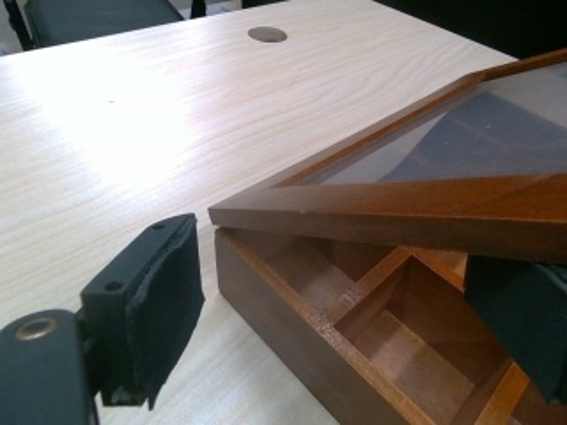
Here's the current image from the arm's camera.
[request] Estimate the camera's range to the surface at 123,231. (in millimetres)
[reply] 243
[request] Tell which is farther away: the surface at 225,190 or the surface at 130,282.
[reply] surface at 225,190
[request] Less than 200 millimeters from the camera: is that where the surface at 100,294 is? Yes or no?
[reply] Yes
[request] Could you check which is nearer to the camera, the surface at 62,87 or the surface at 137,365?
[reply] surface at 137,365
